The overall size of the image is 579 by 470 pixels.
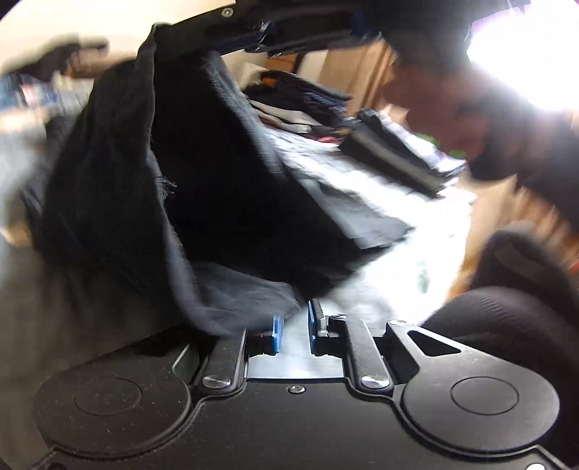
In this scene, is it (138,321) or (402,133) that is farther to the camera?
(402,133)

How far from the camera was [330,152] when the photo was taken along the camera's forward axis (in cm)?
80.1

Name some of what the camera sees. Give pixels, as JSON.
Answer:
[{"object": "shirt", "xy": [232, 300]}]

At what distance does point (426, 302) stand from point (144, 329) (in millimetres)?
274

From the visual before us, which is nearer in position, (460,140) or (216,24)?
(216,24)

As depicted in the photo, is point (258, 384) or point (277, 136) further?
point (277, 136)

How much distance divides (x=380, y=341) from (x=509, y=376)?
51mm

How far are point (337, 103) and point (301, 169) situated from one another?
1.784 ft

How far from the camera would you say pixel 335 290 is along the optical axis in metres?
0.23

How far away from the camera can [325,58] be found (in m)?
1.76

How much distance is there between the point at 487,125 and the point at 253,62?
245.6 centimetres

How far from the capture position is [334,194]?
1.498ft

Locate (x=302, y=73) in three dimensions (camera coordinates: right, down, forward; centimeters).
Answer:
(5.2, -136.3, 194.7)

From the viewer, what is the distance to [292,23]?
11.2 centimetres

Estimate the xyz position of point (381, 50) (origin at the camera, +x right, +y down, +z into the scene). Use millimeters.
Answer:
(562, -1230, 1405)

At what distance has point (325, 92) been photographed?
87.4cm

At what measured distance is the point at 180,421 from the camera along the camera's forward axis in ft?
0.14

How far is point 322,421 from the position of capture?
0.05m
